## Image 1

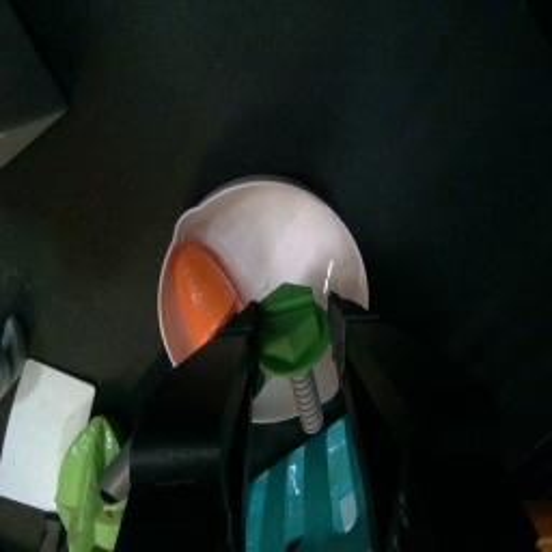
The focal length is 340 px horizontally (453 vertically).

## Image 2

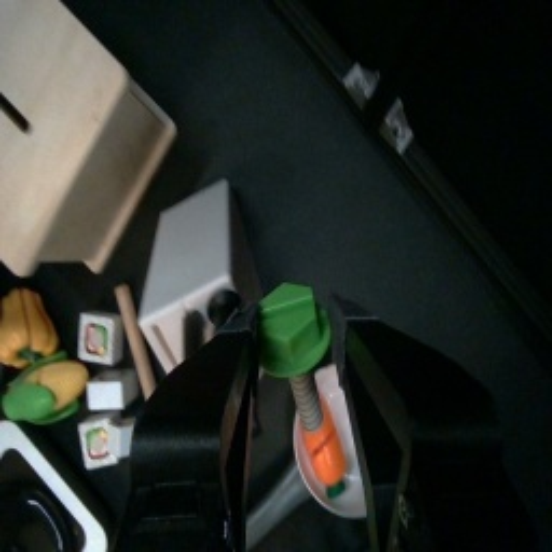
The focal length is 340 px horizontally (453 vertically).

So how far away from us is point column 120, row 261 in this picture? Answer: approximately 0.389 m
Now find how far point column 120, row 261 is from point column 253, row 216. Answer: approximately 0.160 m
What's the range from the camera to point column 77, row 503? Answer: approximately 0.377 m
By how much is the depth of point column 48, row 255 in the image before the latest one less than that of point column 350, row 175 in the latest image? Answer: 0.145 m
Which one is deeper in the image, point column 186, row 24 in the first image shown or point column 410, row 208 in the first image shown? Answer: point column 410, row 208 in the first image shown
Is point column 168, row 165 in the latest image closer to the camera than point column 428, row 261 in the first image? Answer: no
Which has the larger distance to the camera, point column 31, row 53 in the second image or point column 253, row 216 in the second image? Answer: point column 253, row 216 in the second image
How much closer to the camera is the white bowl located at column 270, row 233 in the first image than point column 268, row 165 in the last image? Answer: 0.155 m
